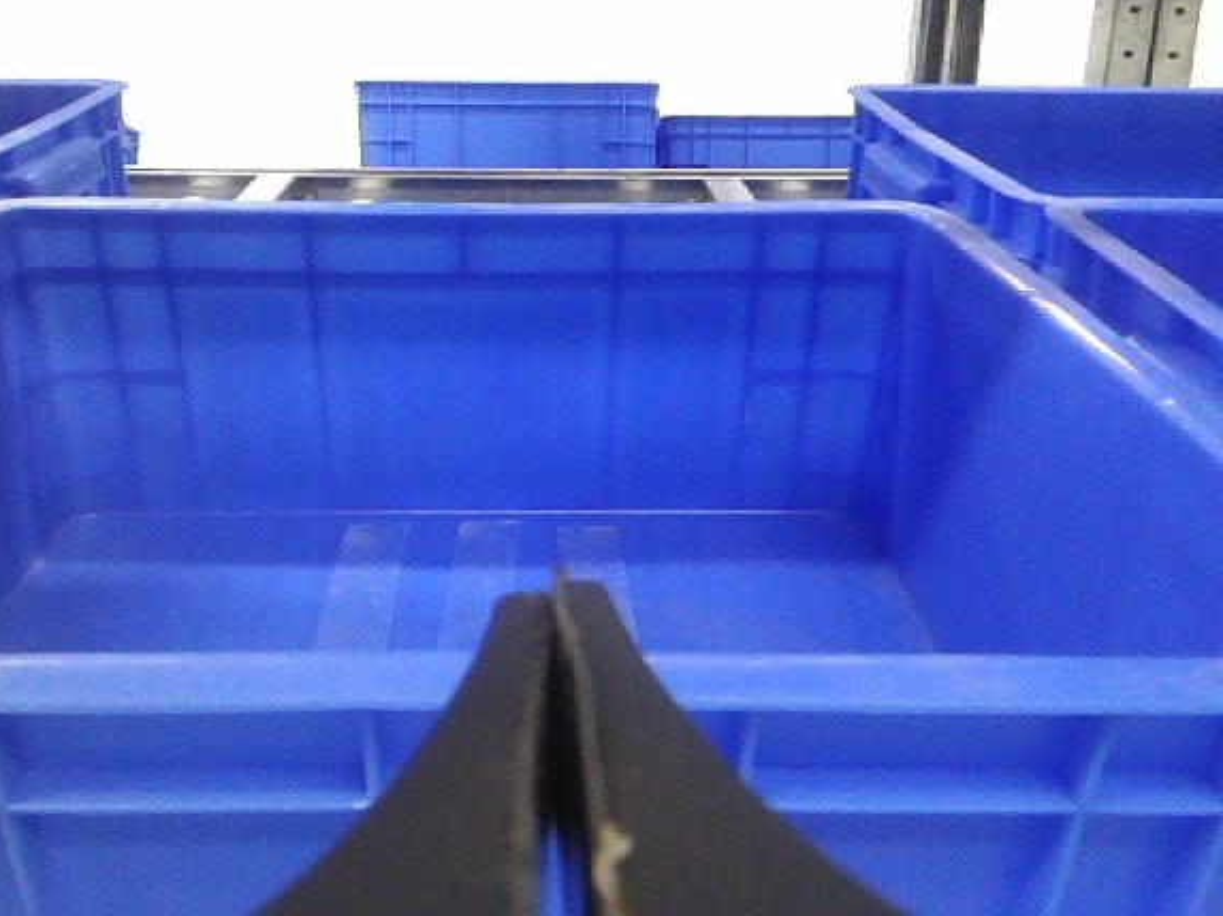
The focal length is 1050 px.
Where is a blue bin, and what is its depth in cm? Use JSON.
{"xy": [415, 124], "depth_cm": 151.4}
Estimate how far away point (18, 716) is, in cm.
19.3
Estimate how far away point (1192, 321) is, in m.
0.360
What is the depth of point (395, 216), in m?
0.467
